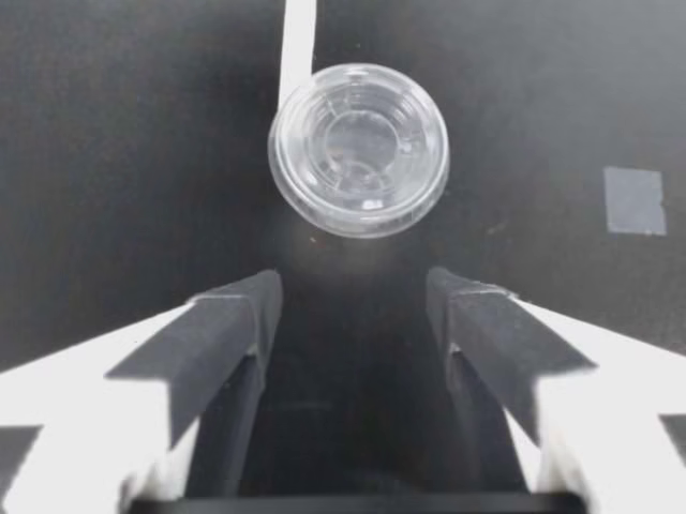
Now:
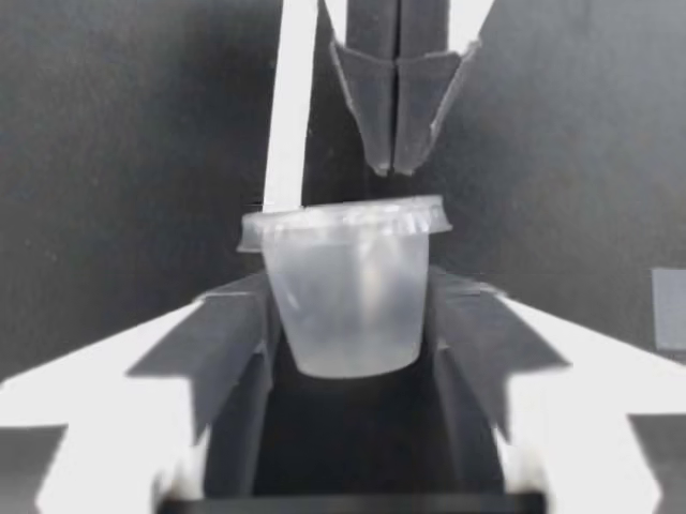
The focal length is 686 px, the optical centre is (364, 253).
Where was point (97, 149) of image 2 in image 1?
[139, 72]
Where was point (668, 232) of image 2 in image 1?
[617, 138]
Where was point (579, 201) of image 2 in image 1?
[541, 113]
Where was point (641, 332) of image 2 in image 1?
[595, 218]
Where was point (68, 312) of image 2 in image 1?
[118, 200]
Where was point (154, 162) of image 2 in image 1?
[186, 82]
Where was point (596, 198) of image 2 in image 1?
[556, 111]
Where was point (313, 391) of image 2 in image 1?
[321, 263]
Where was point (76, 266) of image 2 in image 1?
[124, 164]
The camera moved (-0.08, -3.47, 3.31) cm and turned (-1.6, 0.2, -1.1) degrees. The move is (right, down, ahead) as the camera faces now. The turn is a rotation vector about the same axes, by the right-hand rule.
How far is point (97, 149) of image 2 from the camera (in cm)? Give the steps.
Same point in image 1: (139, 72)
Lens distortion: small
With the camera's turn undone = (139, 72) rotated by (1.6, -0.2, 1.1) degrees = (138, 47)
Shift in y = 47 - 149 = -102 px
Pixels from centre = 47 - 253 = -206 px
Depth = (focal length * move down - pixels from centre * move ahead) / shift = (686 * (-3.47) - (-206) * 3.31) / (-102) = (-2380.42 - (-681.86)) / (-102) = -1698.56 / (-102) = 16.7 cm
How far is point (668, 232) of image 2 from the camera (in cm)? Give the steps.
Same point in image 1: (617, 138)
Lens distortion: small
With the camera's turn undone = (617, 138) rotated by (1.6, -0.2, 1.1) degrees = (618, 123)
Shift in y = 123 - 232 = -109 px
Pixels from centre = 123 - 253 = -130 px
Depth = (focal length * move down - pixels from centre * move ahead) / shift = (686 * (-3.47) - (-130) * 3.31) / (-109) = (-2380.42 - (-430.3)) / (-109) = -1950.12 / (-109) = 17.9 cm
